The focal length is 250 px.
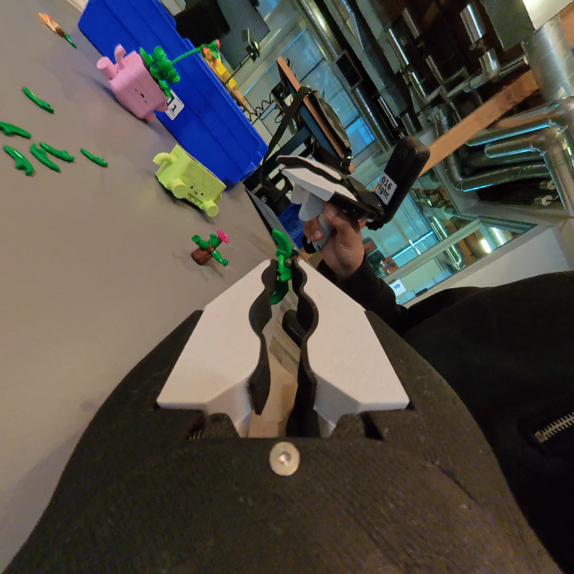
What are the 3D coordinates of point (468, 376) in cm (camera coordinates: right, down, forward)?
(17.7, 8.7, 24.7)

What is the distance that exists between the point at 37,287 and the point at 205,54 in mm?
335

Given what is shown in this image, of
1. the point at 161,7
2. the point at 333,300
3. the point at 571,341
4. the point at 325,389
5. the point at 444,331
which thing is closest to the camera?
the point at 325,389

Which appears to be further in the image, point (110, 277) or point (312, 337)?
point (110, 277)

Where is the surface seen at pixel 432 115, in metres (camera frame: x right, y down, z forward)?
(1.929, -2.284, 3.368)

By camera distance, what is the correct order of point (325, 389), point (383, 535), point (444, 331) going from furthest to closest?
point (444, 331), point (325, 389), point (383, 535)

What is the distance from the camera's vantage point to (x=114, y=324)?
0.462 feet

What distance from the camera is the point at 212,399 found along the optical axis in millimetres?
65

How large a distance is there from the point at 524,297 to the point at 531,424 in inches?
5.85

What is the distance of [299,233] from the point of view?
2.056 m

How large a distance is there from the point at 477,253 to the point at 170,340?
5.004m

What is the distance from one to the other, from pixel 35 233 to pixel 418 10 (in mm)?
5081

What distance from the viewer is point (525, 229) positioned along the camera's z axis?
110.49 inches

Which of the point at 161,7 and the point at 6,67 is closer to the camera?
the point at 6,67

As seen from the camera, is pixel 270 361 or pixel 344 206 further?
pixel 344 206

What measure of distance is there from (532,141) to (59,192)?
10.407ft

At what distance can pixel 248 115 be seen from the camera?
4934mm

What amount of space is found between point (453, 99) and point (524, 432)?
4482mm

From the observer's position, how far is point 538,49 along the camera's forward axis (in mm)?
1843

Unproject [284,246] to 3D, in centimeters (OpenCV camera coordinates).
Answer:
(-0.2, -2.2, 13.9)

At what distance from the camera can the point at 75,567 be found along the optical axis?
3.8cm

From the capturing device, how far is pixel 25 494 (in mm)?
82

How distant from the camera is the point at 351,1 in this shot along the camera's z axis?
3930mm
